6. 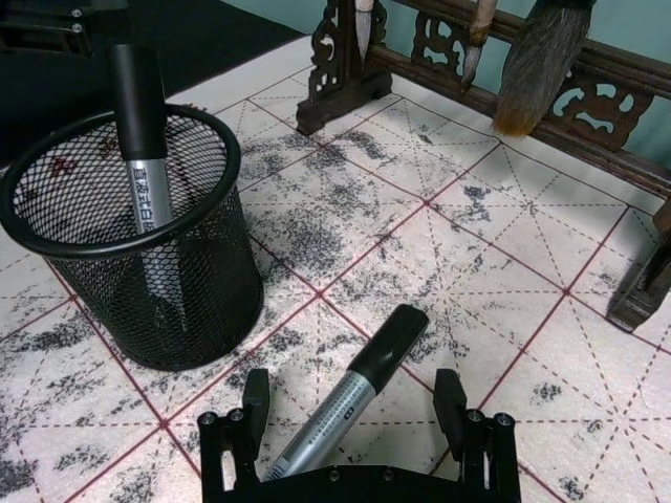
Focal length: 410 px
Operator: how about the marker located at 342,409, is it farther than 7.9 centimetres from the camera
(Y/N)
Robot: Y
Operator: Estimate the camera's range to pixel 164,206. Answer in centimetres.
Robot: 18.3 centimetres
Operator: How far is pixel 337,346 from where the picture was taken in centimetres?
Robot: 21.5 centimetres
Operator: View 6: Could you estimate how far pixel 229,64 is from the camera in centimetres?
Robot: 41.1 centimetres
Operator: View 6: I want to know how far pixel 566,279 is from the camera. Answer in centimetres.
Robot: 24.0 centimetres
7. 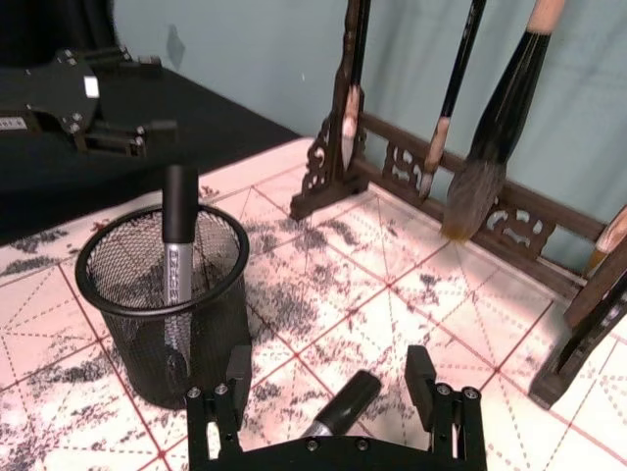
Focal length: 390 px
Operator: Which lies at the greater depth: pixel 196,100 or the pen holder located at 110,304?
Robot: Pixel 196,100
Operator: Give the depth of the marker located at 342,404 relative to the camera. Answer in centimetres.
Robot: 22.8 centimetres
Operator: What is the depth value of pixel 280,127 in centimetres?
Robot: 55.6 centimetres
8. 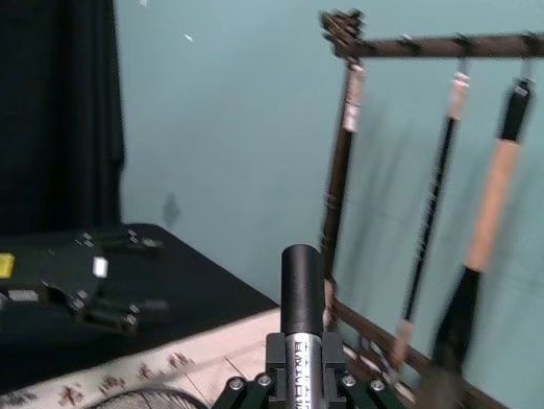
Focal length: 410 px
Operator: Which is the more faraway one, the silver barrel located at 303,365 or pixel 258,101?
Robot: Pixel 258,101
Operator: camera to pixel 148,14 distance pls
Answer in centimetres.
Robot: 82.4 centimetres
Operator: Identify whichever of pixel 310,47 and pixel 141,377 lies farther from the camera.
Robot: Pixel 310,47
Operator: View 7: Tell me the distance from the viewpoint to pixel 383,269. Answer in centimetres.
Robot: 34.1 centimetres
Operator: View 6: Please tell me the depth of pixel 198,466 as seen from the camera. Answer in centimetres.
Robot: 17.9 centimetres
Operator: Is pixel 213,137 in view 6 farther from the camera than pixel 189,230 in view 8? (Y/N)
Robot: N
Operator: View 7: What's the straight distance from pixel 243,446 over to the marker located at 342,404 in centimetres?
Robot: 6.3 centimetres
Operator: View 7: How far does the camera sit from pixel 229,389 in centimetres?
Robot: 13.9 centimetres
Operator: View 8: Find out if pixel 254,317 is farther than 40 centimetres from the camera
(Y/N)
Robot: Y
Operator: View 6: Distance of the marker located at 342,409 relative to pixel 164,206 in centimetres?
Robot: 11.9 centimetres
